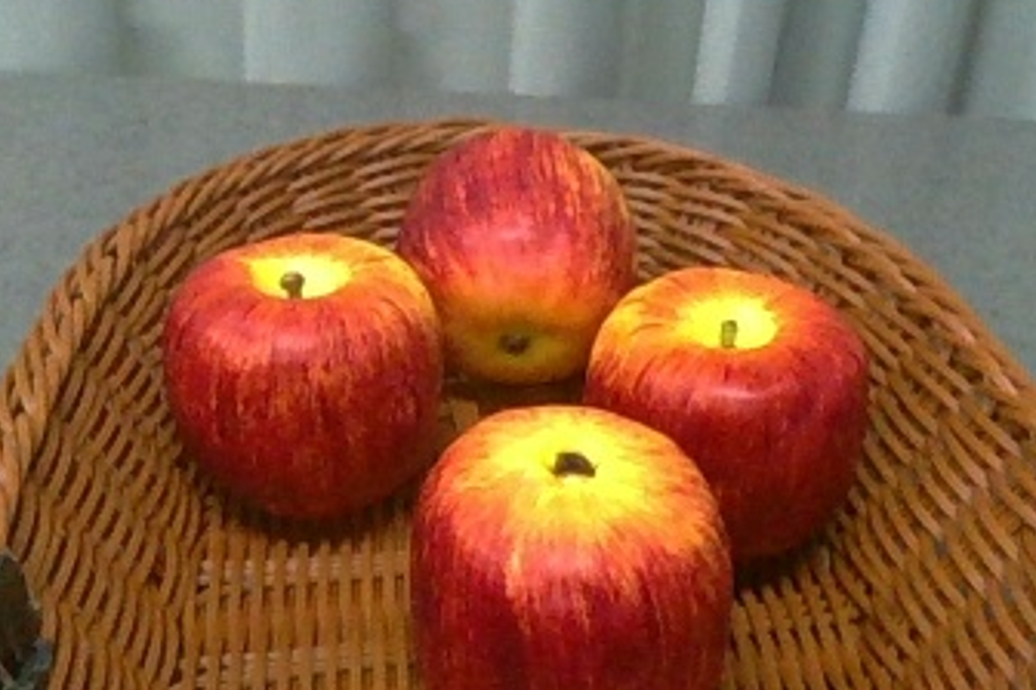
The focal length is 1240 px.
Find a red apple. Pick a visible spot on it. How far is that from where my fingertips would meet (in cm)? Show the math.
Where the fingertips would meet: at (524, 576), depth ≈ 10.2 cm
Red apple: at (735, 361), depth ≈ 28.2 cm
Ahead = object depth - fingertip depth = 28.2 - 10.2 = 18.0 cm
Right of the fingertips ≈ 6.4 cm
Down from the fingertips ≈ -1.1 cm
Straight-line distance = √(ahead² + right² + down²) = √(18.0² + 6.4² + (-1.1)²) = 19.1 cm
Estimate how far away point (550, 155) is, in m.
0.350
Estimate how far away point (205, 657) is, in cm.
28.1
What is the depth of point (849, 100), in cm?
66.2
